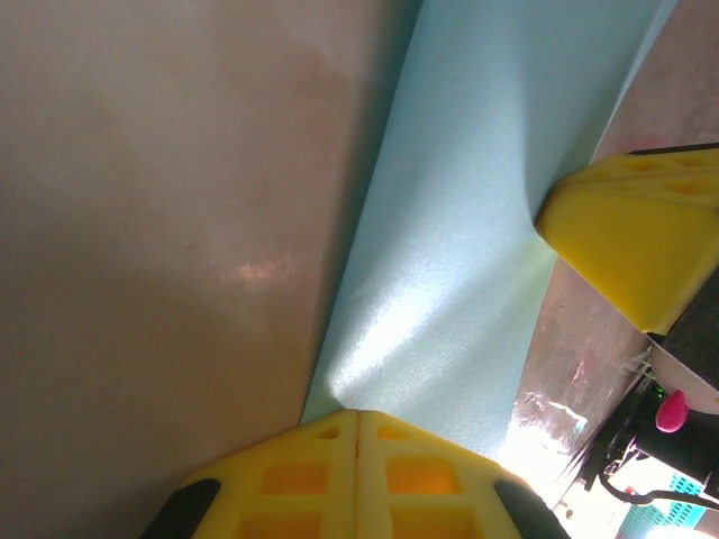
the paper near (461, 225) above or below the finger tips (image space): above
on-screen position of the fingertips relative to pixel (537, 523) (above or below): above
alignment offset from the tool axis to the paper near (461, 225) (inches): right: 0.9, up: 1.5
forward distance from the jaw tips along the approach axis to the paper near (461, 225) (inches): 0.9
